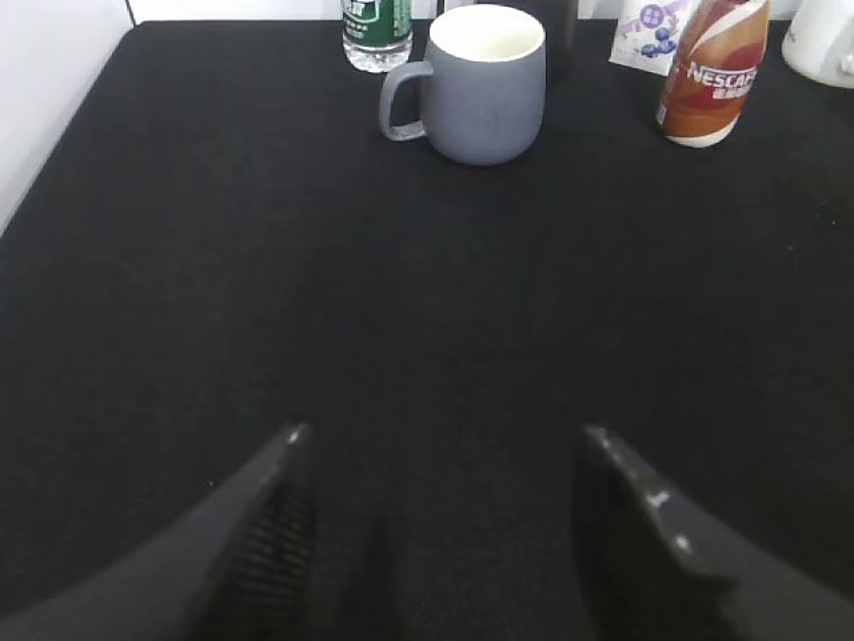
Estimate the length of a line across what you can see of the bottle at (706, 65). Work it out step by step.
True size: about 5.6 cm
Edges: (676, 55), (753, 82)
Size in the image = sqrt((753 - 676)^2 + (82 - 55)^2) = 82 px
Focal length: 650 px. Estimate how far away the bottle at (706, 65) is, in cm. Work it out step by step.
Distance from the camera = focal length * true size / size in the image = 650 * 5.6 / 82 = 44.4 cm
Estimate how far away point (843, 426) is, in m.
0.334
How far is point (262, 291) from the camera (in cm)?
39.1
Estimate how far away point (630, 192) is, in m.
0.460
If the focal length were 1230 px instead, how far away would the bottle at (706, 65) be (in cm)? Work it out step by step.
Distance from the camera = focal length * true size / size in the image = 1230 * 5.6 / 82 = 84.0 cm
